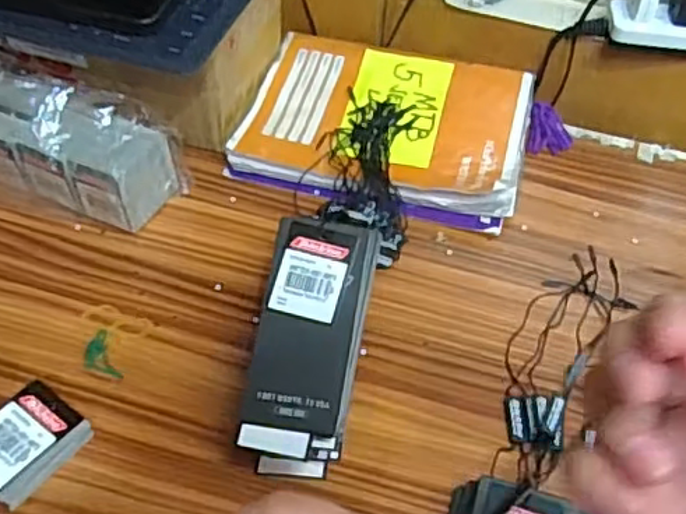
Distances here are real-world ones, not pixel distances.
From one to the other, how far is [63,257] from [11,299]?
0.039 meters

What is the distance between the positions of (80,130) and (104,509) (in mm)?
222

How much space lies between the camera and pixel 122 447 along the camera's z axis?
447 millimetres

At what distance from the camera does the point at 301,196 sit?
1.791ft

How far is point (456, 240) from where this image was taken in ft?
1.727

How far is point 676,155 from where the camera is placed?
0.579 meters

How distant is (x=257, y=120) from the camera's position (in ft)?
1.910

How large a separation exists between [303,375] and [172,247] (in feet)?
0.540

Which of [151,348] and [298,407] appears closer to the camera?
[298,407]

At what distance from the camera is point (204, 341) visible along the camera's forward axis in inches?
18.88

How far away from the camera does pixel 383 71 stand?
60.3cm

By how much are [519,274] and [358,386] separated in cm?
13.5

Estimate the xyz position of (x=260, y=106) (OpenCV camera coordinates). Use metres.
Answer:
(-0.060, -0.115, 0.592)

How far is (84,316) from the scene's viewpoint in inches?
19.31

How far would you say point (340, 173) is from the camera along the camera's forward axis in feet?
1.791

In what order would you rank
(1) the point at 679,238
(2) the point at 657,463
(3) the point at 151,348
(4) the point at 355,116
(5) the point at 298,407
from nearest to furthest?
(2) the point at 657,463
(5) the point at 298,407
(3) the point at 151,348
(1) the point at 679,238
(4) the point at 355,116

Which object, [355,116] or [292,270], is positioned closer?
[292,270]

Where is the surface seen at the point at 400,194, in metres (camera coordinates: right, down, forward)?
(0.041, -0.044, 0.531)

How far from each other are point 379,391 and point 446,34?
0.985ft

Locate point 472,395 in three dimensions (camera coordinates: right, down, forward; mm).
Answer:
(78, 81, 458)

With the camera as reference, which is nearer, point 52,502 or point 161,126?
point 52,502

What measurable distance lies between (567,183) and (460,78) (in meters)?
0.122

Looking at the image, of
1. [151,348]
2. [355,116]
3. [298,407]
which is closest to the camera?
[298,407]
